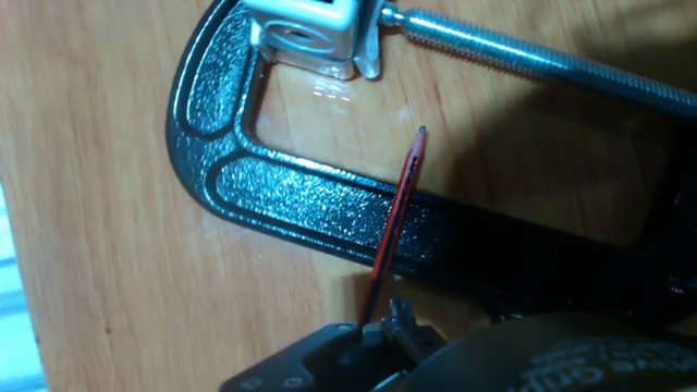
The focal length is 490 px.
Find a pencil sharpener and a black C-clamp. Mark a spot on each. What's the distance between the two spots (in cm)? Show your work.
Pencil sharpener: pixel (313, 34), depth ≈ 20.2 cm
Black C-clamp: pixel (548, 271), depth ≈ 25.8 cm
Gap in the image plane ≈ 15.8 cm
Depth gap = 25.8 - 20.2 = 5.6 cm
Straight-line distance = √(gap in the image plane² + depth gap²) = √(15.8² + 5.6²) = 16.8 cm
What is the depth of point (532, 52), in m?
0.245
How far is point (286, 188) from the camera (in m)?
0.259
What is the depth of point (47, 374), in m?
0.278
